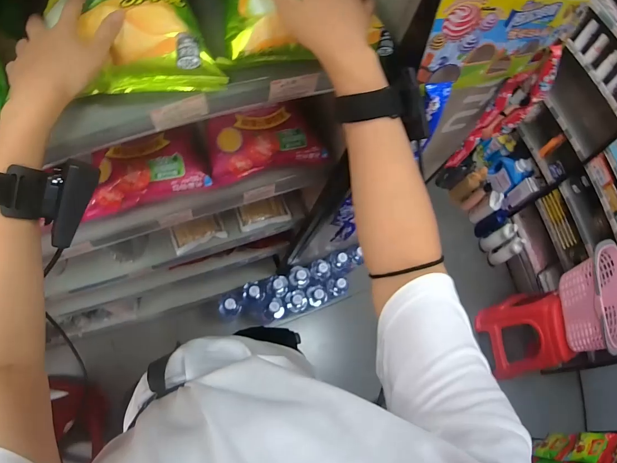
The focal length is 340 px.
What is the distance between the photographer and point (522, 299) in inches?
65.02

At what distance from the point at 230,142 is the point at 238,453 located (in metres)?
0.430

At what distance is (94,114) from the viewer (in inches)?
10.92

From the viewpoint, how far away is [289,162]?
1.826ft

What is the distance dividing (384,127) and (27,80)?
291 millimetres

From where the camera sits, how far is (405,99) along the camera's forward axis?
0.937 ft

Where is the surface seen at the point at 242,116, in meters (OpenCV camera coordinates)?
(-0.101, -0.182, 0.516)

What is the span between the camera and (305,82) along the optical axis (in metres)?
0.347

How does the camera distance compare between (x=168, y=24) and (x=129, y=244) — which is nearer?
(x=168, y=24)

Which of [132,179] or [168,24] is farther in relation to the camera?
[132,179]

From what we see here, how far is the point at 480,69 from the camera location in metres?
0.348

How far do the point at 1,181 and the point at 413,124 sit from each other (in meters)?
0.334

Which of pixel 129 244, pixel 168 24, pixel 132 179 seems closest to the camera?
pixel 168 24

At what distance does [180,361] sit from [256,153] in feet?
1.064

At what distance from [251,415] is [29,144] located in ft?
0.833

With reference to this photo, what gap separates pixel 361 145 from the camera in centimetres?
29.0

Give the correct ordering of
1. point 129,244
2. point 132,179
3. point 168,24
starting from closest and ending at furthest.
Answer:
1. point 168,24
2. point 132,179
3. point 129,244

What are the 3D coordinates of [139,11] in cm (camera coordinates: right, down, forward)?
(-14.3, -20.0, 23.5)

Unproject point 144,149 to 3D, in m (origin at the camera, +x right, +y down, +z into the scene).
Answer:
(-0.234, -0.120, 0.446)

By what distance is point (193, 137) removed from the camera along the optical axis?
52.4 cm

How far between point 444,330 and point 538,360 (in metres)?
1.452

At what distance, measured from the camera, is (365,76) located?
0.883 ft
